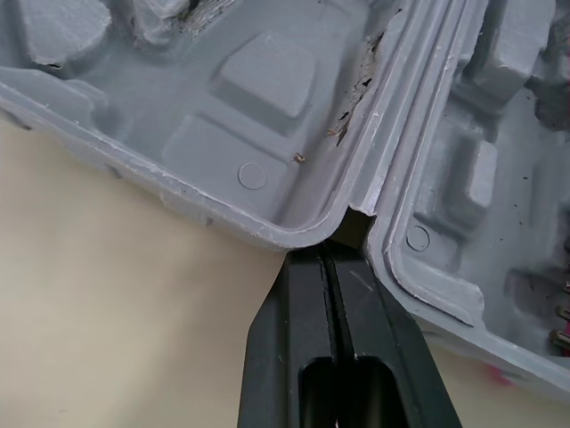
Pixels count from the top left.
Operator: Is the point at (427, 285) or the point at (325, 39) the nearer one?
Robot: point at (427, 285)
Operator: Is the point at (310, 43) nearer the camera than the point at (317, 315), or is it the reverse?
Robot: point at (317, 315)
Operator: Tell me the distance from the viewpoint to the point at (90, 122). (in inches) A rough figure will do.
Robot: 3
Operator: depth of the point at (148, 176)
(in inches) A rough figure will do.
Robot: 3
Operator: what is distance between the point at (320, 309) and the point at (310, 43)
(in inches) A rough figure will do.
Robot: 4
